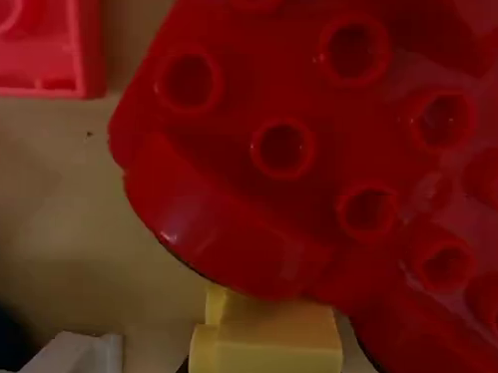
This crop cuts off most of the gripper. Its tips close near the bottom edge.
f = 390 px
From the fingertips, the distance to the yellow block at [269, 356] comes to 0.039 metres.
